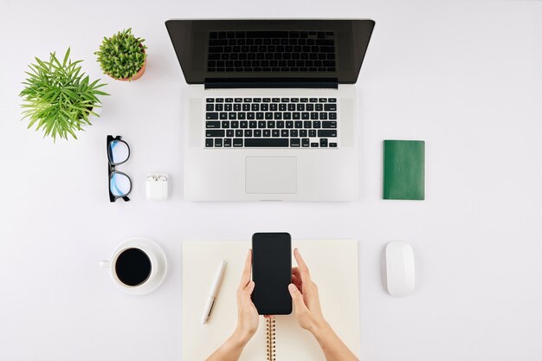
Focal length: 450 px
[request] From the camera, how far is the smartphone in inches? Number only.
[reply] 33.2
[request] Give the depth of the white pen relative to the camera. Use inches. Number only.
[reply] 35.2
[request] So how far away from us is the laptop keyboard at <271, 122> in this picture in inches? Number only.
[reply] 36.0
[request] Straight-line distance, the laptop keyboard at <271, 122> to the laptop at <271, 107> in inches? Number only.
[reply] 1.2
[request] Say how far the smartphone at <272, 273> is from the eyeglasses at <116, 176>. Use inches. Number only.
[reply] 15.1
